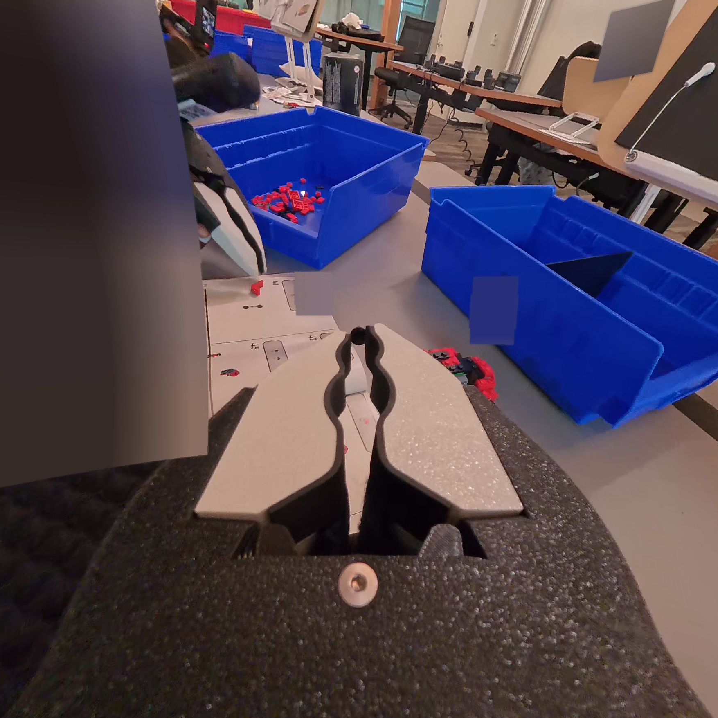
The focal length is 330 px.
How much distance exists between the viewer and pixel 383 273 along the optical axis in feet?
1.395

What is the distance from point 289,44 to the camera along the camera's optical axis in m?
1.031

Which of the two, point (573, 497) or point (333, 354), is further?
point (333, 354)

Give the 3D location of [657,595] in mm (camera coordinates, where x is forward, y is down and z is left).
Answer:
(205, 148, -187)

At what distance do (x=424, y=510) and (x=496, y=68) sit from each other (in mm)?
6756

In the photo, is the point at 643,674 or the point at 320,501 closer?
the point at 643,674

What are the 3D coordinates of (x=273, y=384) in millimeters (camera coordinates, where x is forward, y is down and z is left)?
(96, 7, 25)

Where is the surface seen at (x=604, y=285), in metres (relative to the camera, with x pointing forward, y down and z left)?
(0.406, -0.091, -0.305)

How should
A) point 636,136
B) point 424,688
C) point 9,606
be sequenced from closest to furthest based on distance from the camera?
point 424,688, point 9,606, point 636,136

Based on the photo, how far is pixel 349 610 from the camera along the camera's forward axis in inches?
1.86

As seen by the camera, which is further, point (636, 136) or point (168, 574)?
point (636, 136)

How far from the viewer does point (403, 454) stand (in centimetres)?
7.5

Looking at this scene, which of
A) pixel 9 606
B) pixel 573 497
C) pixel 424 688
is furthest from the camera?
pixel 9 606

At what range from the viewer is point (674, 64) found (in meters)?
0.361

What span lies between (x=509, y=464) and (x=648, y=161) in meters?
0.483

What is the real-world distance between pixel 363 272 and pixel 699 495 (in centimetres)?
38.1

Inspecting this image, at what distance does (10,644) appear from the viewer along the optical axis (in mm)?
138

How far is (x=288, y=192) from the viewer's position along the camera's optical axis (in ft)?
1.725

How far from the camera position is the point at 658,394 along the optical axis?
0.247 m

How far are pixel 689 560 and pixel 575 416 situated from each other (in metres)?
0.114

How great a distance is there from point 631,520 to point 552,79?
415.6 cm

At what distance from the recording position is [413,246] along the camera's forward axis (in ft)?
1.609

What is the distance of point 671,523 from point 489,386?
0.520 feet
